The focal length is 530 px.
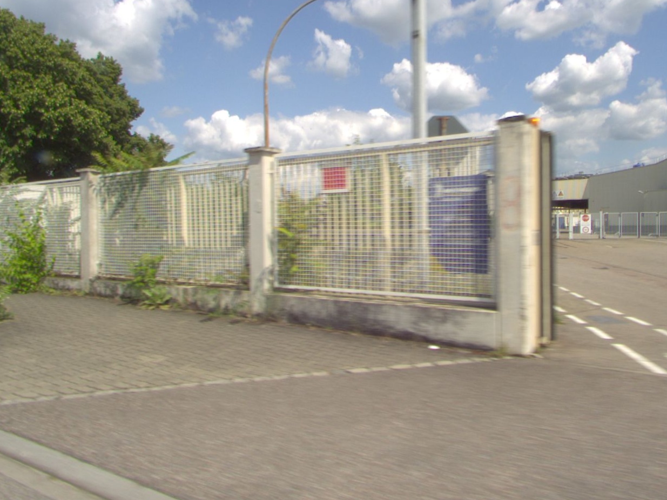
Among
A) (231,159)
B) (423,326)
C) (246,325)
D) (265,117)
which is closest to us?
(423,326)

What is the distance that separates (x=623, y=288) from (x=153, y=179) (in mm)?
10810

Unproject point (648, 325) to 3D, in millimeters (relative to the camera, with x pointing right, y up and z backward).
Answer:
(4564, -1060, -7382)

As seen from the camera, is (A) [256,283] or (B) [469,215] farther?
(A) [256,283]

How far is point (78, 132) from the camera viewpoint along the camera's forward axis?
26.8 meters

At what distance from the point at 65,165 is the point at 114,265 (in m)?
24.7

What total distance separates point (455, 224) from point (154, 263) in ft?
18.3

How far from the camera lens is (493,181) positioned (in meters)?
5.77

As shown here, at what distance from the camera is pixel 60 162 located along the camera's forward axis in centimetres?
2795

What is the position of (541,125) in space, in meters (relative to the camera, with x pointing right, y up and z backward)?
(2.54, 1.46, -6.25)

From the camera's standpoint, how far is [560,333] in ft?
22.3

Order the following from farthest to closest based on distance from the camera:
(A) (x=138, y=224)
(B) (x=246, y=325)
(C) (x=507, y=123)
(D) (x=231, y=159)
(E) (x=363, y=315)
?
(A) (x=138, y=224) → (D) (x=231, y=159) → (B) (x=246, y=325) → (E) (x=363, y=315) → (C) (x=507, y=123)

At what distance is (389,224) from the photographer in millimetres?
7074

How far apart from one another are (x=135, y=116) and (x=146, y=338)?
106 ft

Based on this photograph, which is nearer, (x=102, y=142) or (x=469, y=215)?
(x=469, y=215)

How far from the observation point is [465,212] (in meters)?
6.54

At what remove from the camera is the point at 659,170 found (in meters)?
75.1

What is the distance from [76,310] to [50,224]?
3679mm

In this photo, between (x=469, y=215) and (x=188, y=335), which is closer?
(x=469, y=215)

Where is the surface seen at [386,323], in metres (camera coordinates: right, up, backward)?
(0.67, -0.89, -6.64)

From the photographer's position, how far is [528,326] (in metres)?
5.63

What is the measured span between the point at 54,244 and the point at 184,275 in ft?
12.8

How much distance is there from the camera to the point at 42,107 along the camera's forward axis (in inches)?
992
